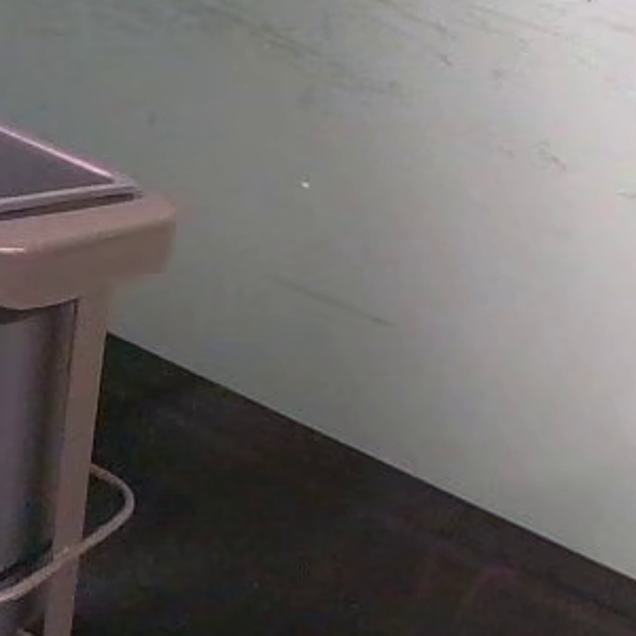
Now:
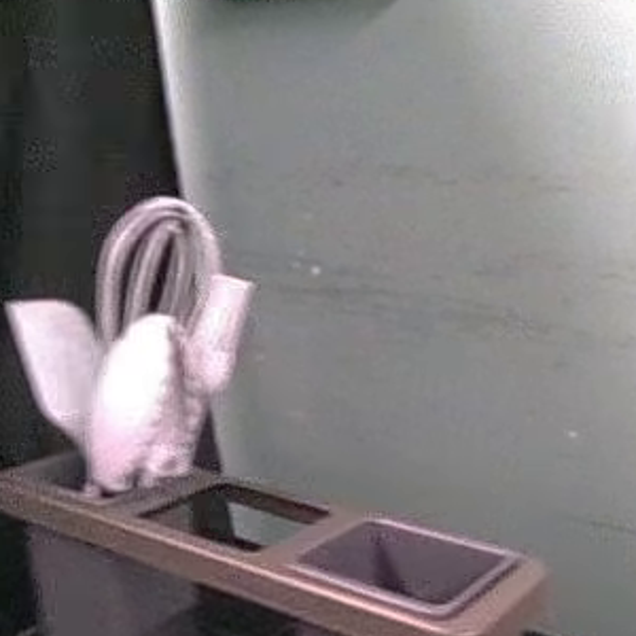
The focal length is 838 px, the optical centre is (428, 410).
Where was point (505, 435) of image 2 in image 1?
[228, 171]
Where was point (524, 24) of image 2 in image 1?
out of view
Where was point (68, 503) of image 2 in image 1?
out of view
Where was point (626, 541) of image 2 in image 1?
[340, 317]
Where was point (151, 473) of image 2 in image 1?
out of view
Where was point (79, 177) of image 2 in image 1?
out of view
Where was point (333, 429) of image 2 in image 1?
[18, 121]
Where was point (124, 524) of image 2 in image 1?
out of view
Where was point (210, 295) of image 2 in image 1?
out of view
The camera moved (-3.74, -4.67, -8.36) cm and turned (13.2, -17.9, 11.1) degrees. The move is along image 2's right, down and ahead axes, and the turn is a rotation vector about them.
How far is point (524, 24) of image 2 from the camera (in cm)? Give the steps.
In image 1: out of view, so can't triangulate
Depth by eye ≈ 74.7 cm
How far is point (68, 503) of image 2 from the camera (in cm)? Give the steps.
In image 1: out of view, so can't triangulate
Depth by eye ≈ 32.4 cm
